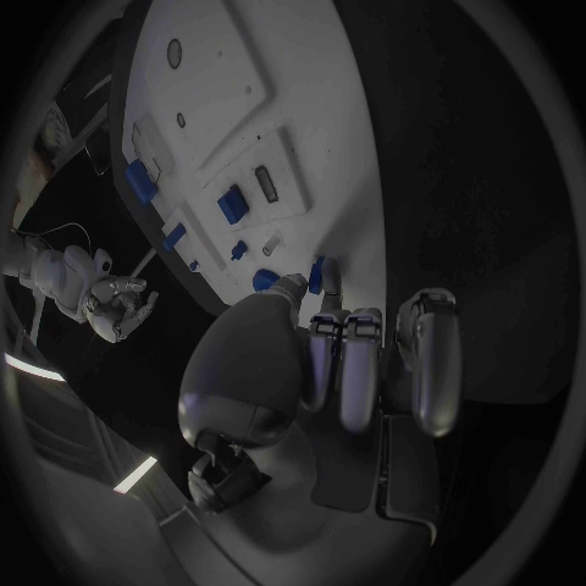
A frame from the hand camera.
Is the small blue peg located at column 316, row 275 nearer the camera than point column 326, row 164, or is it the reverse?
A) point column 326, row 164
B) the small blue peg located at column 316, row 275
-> A) point column 326, row 164
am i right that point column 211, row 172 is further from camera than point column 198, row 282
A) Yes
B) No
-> B) No
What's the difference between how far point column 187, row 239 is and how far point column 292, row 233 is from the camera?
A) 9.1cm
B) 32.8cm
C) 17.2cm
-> A) 9.1cm
